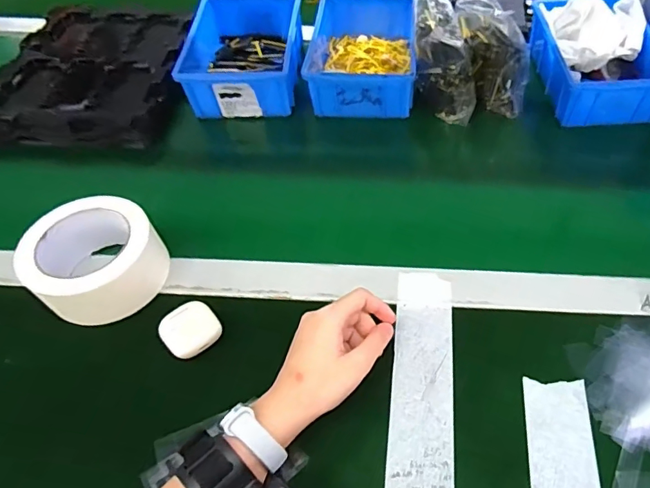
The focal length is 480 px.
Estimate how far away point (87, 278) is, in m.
0.41
